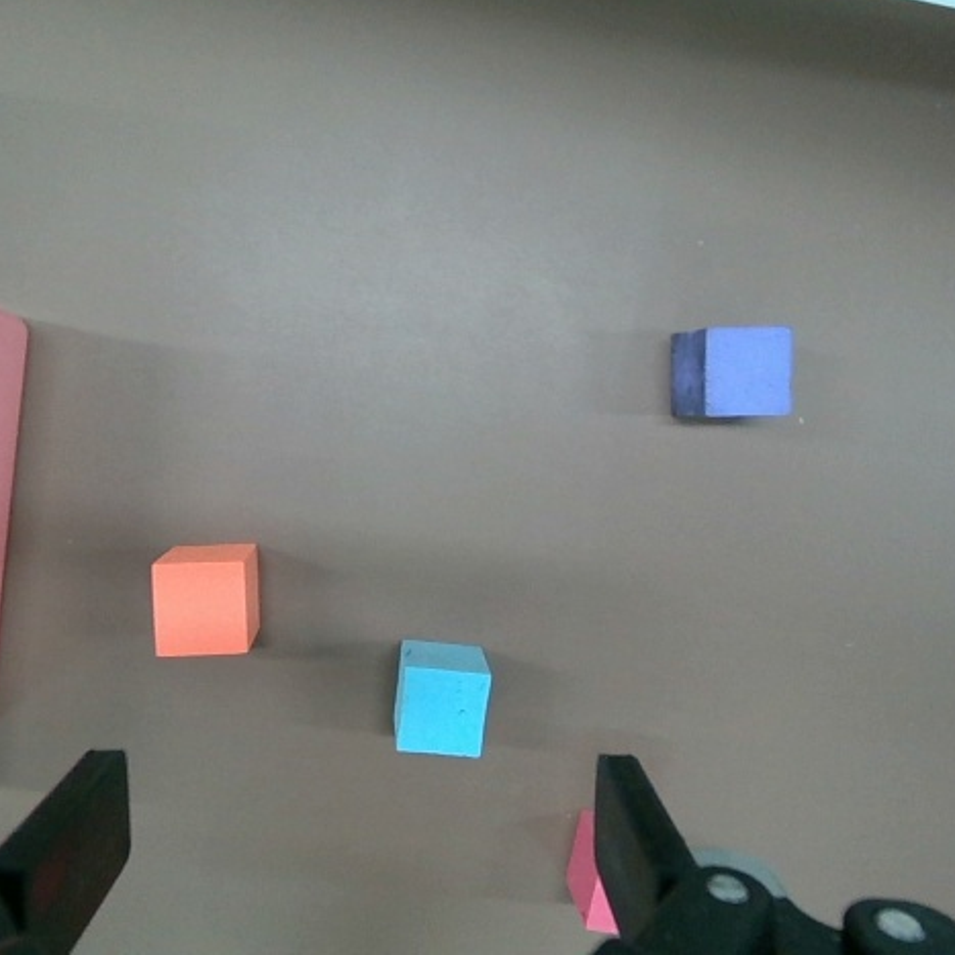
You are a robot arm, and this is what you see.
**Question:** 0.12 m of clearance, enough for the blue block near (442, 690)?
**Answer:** yes

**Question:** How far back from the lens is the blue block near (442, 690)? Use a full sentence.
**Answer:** Seen from the camera, the blue block near (442, 690) lies at a depth of 53.0 cm.

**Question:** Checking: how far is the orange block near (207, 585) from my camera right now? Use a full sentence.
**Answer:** The orange block near (207, 585) has a depth from the camera of 51.3 cm.

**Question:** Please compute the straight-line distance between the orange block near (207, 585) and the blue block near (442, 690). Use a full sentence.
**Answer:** The real-world distance between the orange block near (207, 585) and the blue block near (442, 690) is approximately 17.0 cm.

